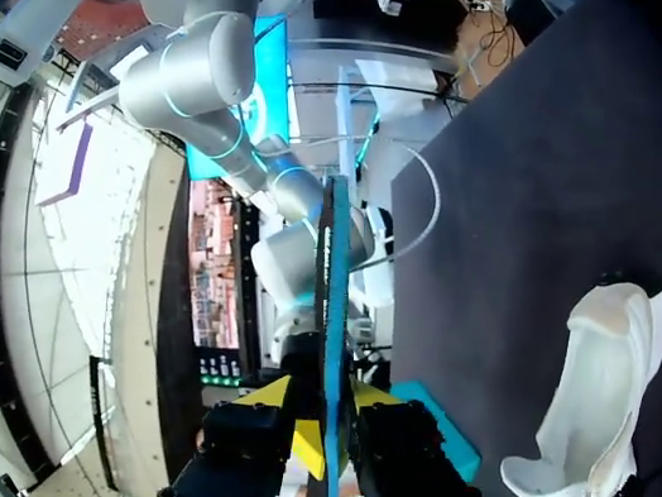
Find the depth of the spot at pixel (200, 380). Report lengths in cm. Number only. 612.1
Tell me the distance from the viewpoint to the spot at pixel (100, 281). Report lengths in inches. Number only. 146.3
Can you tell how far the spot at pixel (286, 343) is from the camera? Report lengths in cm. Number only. 26.8
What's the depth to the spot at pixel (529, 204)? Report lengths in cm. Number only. 29.1
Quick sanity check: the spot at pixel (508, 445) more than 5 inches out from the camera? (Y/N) Y
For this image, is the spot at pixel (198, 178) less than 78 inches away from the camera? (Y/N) Y
